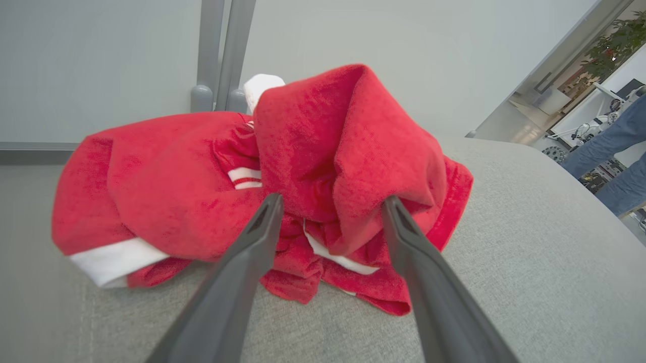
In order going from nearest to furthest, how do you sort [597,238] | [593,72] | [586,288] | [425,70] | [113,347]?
[113,347] → [586,288] → [597,238] → [425,70] → [593,72]

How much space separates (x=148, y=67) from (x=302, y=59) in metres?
0.28

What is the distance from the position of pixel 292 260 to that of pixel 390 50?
0.57 m

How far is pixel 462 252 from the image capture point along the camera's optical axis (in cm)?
21.4

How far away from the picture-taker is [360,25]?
19.42 inches

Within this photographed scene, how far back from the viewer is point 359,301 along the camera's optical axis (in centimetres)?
14.6

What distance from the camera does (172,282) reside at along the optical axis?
0.429 ft

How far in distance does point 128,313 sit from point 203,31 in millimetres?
433

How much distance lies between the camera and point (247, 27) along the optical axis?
42.3 centimetres

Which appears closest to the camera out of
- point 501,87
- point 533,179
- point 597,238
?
point 597,238

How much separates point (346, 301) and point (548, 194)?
44.8cm

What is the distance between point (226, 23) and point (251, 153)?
0.39 m

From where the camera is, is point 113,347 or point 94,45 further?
point 94,45

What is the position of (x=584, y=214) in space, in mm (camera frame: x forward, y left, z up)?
(402, -442, -58)

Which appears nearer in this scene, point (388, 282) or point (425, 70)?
point (388, 282)

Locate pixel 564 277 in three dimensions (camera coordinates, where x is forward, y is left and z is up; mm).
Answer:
(240, -243, -98)

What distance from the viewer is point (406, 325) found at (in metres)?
0.14

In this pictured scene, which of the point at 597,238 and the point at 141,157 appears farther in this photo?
the point at 597,238

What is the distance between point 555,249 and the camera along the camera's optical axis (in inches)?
10.86

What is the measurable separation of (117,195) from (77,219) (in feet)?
0.06

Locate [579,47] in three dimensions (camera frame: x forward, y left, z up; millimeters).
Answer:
(2917, -3189, 1651)

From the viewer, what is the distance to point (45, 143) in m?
0.44

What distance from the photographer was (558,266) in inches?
9.87
